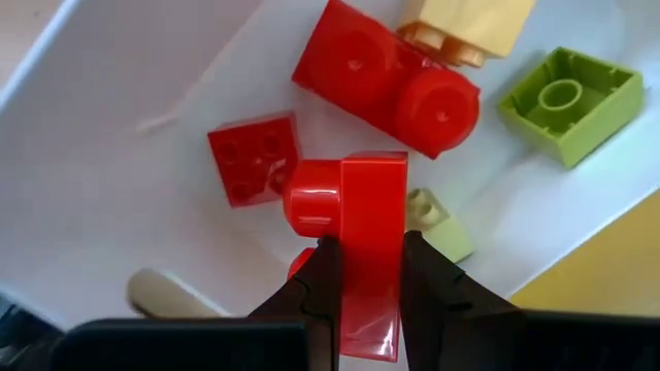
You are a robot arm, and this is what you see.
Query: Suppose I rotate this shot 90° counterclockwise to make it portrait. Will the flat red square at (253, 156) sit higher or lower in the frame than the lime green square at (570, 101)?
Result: lower
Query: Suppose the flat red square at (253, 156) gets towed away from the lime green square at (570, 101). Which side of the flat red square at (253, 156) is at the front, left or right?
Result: left
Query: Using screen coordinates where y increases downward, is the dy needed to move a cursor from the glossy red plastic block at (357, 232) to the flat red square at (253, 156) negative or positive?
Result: negative
